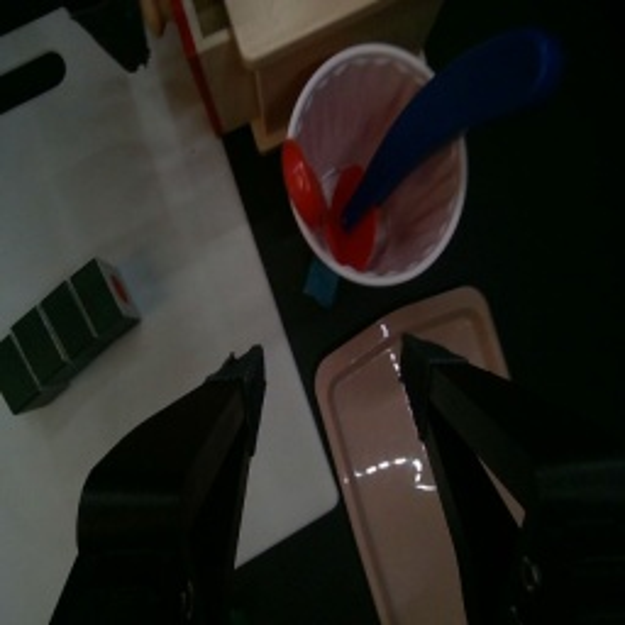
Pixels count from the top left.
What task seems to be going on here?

A gripper seems to be about to pick up or arrange toy food and kitchen items.

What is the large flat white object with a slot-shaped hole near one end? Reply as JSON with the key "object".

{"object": "cutting board"}

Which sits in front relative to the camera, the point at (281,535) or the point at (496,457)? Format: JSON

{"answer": "point at (496,457)"}

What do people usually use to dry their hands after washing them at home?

A towel

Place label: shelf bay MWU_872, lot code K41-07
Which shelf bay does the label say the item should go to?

The item should go to shelf bay MWU_872.

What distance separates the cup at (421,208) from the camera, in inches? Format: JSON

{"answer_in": 10.6}

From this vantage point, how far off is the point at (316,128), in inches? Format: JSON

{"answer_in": 10.5}

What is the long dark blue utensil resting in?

The dark blue utensil is resting in a white cup.

